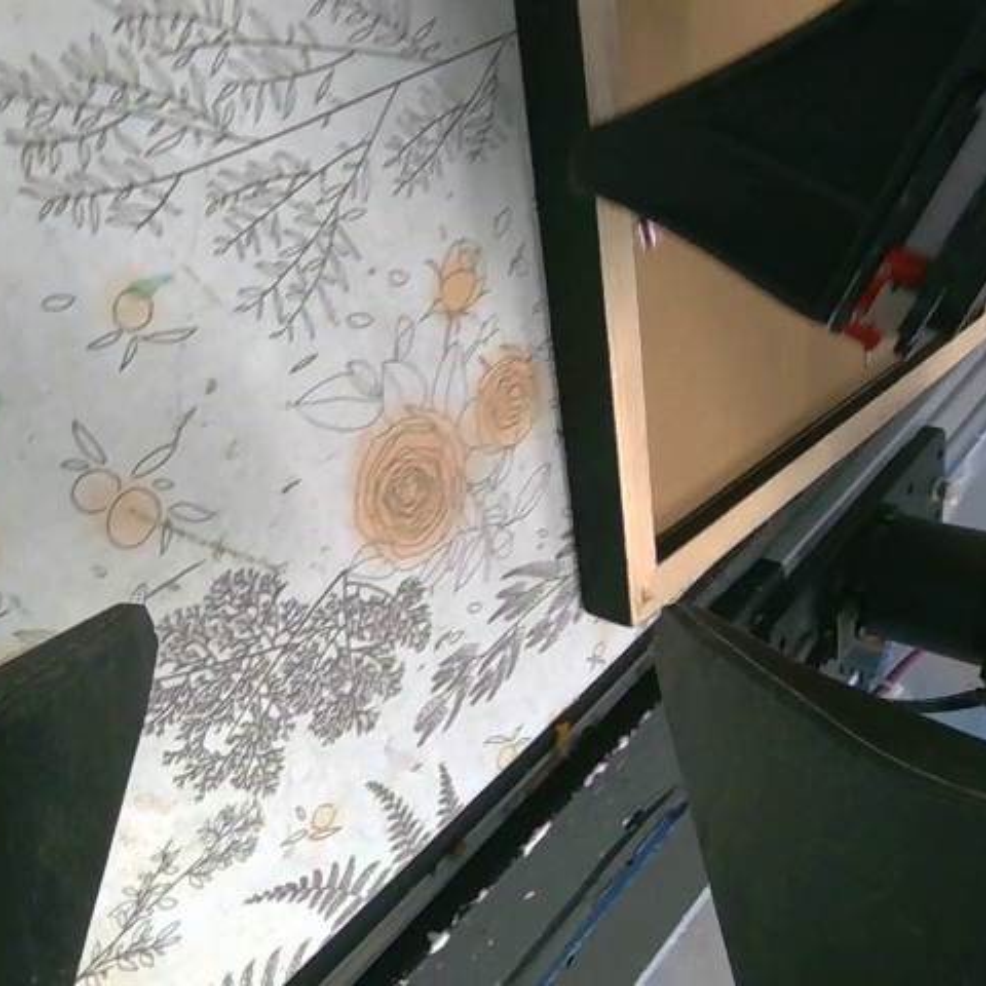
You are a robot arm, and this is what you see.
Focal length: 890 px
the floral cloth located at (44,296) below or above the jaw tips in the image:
above
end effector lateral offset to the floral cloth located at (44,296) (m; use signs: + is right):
-0.067
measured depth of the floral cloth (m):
0.161
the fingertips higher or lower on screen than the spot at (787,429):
lower
